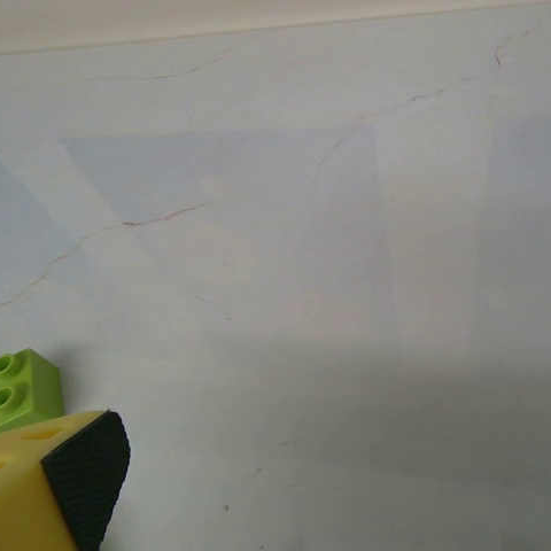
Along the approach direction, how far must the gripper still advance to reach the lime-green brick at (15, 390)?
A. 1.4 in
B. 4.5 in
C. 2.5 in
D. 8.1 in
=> C. 2.5 in
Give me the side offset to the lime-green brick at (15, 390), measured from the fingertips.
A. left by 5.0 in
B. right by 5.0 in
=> A. left by 5.0 in
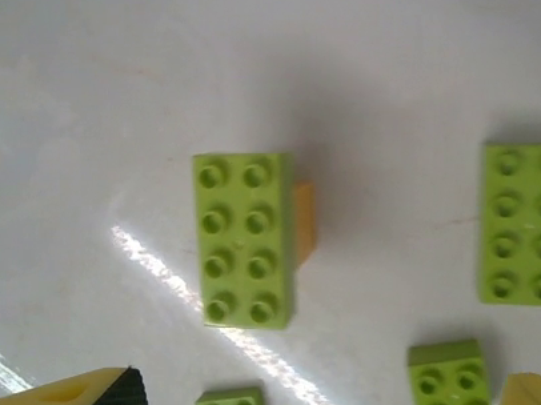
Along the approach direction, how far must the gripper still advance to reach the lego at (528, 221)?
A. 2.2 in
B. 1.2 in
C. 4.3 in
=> C. 4.3 in
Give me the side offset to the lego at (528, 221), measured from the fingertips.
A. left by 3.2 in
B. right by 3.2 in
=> B. right by 3.2 in
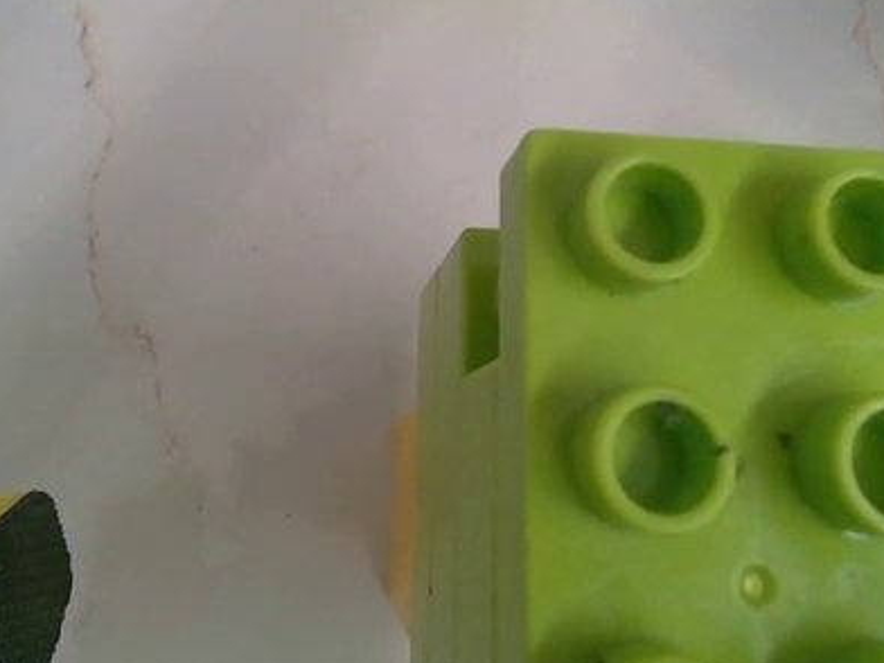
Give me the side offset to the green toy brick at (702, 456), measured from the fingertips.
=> right by 0.7 in
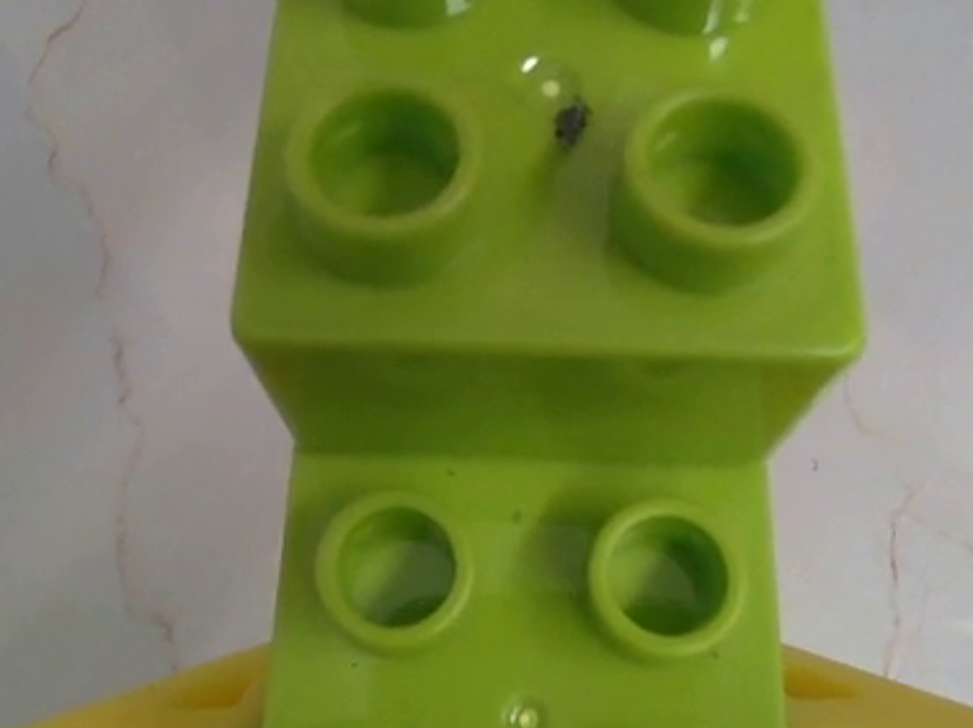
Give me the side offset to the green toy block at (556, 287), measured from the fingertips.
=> right by 0.1 in
